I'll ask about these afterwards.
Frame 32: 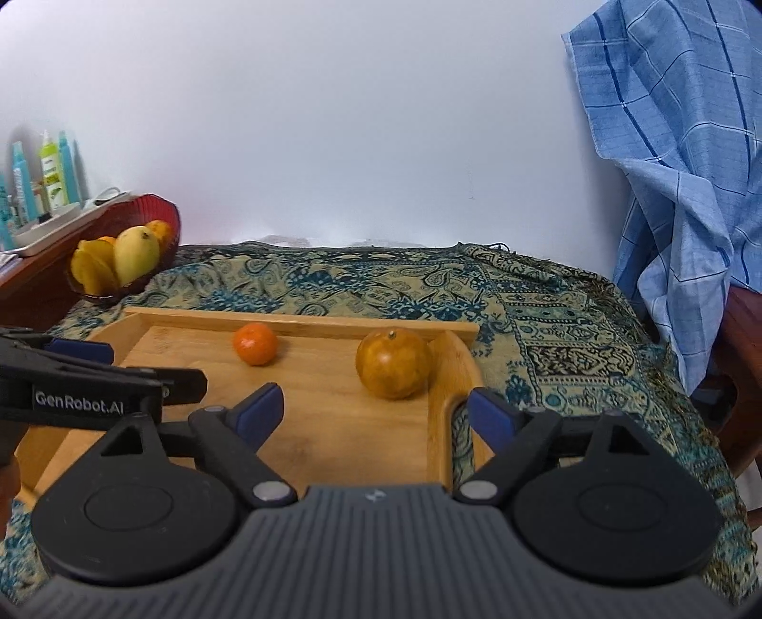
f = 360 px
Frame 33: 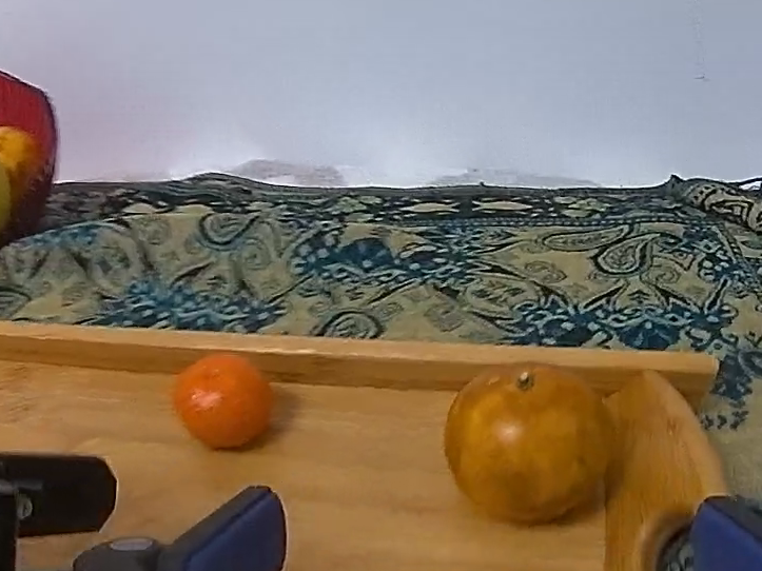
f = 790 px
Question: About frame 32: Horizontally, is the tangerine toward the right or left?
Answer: left

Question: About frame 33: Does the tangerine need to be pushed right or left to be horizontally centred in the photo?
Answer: right

